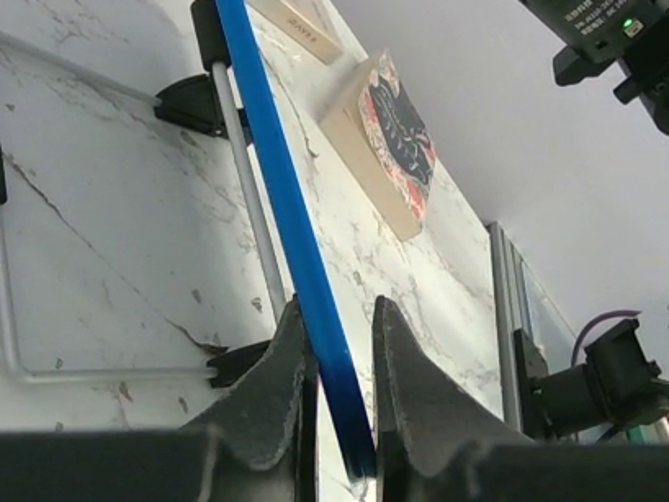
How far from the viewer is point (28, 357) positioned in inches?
8.99

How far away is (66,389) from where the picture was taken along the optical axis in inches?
9.27

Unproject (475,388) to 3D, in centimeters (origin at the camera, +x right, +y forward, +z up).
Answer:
(12.5, 56.8, -12.2)

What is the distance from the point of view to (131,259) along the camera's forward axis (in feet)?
0.951

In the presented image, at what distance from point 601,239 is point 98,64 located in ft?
2.506

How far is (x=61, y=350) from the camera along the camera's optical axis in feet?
0.787

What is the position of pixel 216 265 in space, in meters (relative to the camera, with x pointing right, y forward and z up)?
(-0.061, 0.337, -0.007)

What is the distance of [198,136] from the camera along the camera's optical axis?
1.229 ft

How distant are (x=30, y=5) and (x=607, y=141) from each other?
0.710 m

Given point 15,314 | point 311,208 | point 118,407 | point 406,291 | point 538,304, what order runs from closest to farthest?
point 15,314 → point 118,407 → point 311,208 → point 406,291 → point 538,304

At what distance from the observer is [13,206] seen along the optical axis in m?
0.249

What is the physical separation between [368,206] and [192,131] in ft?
0.674

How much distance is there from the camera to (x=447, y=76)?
785 mm

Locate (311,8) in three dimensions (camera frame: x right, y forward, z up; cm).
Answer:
(-2.1, 58.3, 22.3)

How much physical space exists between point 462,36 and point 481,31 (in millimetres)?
24

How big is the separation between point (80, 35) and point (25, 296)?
155 millimetres

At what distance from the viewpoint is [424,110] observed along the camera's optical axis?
815 mm

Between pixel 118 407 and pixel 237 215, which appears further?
pixel 237 215

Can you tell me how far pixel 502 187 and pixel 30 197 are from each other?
0.708 metres

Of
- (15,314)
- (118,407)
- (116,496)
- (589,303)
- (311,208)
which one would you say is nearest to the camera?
(116,496)

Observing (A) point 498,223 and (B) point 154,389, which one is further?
(A) point 498,223

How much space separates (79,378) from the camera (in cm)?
24.0

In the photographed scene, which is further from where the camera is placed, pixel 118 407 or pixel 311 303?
pixel 118 407
